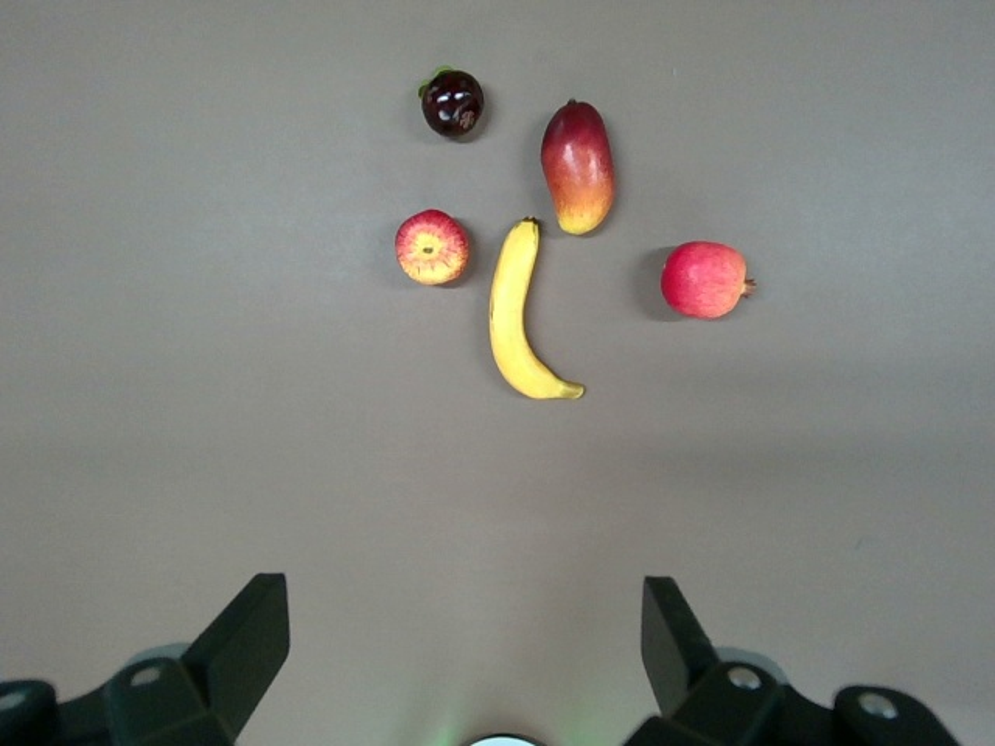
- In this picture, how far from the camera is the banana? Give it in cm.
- It's about 62.0 centimetres away.
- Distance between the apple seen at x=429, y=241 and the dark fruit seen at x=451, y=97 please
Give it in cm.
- I get 13.8 centimetres.
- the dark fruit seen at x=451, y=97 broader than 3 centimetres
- Yes.
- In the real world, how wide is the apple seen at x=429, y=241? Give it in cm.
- That'd be about 7.1 centimetres.
